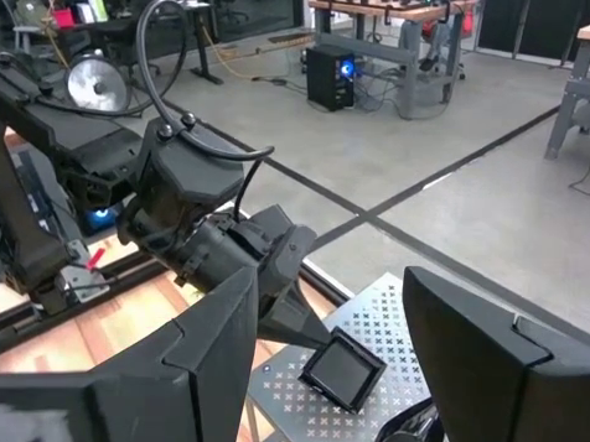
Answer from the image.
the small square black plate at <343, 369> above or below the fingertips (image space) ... below
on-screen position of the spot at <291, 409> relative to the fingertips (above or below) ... below
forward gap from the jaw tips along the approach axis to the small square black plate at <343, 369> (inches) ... 8.9
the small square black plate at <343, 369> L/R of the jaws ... right
